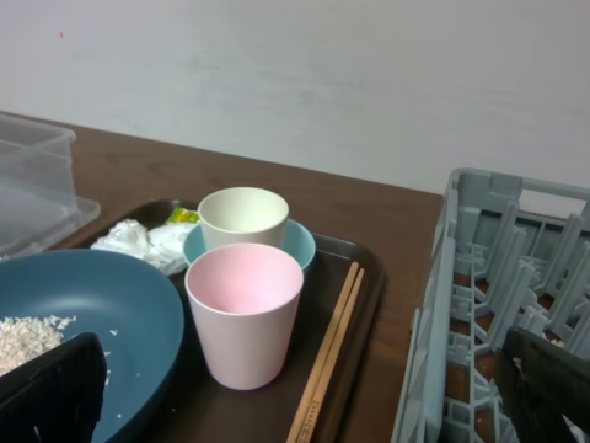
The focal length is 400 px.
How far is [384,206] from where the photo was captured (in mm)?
554

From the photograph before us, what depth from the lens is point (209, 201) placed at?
33.7 cm

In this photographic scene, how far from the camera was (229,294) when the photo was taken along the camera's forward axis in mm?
294

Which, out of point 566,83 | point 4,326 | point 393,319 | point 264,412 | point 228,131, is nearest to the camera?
point 264,412

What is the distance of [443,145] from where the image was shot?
569 millimetres

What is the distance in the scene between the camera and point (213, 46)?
0.621 m

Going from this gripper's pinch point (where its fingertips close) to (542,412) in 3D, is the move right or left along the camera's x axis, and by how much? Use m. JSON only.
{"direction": "right", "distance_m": 0.050}

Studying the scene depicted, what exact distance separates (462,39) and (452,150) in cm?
14.5

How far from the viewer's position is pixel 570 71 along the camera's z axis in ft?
1.572

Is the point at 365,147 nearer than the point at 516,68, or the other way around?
the point at 516,68

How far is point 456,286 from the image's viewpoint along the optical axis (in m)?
0.380

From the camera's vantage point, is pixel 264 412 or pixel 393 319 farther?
pixel 393 319

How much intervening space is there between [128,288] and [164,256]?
0.210ft

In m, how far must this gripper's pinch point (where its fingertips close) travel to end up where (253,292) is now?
0.205

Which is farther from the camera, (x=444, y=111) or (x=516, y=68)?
(x=444, y=111)

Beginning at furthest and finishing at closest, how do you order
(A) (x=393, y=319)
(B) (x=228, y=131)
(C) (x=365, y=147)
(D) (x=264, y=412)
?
(B) (x=228, y=131) > (C) (x=365, y=147) > (A) (x=393, y=319) > (D) (x=264, y=412)

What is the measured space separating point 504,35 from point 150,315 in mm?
509

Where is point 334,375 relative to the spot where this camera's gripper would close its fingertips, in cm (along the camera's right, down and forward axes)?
(3.0, 8.0, 20.1)

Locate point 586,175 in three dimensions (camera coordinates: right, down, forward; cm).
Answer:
(38.4, -6.1, 52.1)

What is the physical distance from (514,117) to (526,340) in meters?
0.520

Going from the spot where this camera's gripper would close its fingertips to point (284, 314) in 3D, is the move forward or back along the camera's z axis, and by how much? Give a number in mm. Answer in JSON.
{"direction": "forward", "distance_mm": 148}

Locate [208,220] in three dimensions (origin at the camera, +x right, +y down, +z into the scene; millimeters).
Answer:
(-72, -1, 331)

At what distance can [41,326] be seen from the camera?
11.92 inches

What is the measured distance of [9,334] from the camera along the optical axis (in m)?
0.291

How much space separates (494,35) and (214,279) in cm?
45.7

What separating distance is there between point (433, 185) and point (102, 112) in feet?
2.017

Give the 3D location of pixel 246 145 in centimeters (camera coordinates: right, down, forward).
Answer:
(-8.3, -12.9, 67.9)
